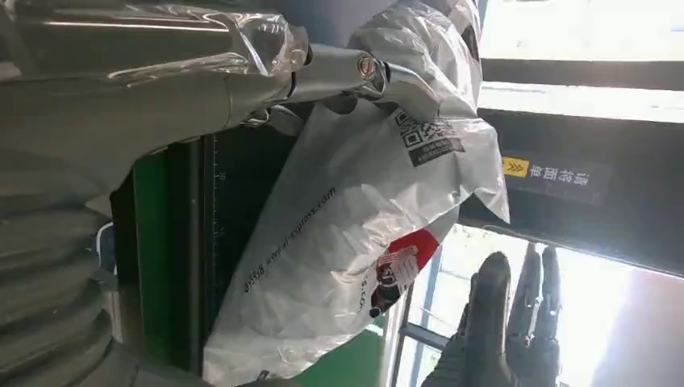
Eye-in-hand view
Camera distance of the spot at pixel (235, 242) (millimeters)? Reply in plain English.
=> Around 298 mm.
Estimate how far from the lens the spot at pixel (244, 231) is. Give it in millimeters. Reply in plain English.
=> I'd estimate 305 mm.
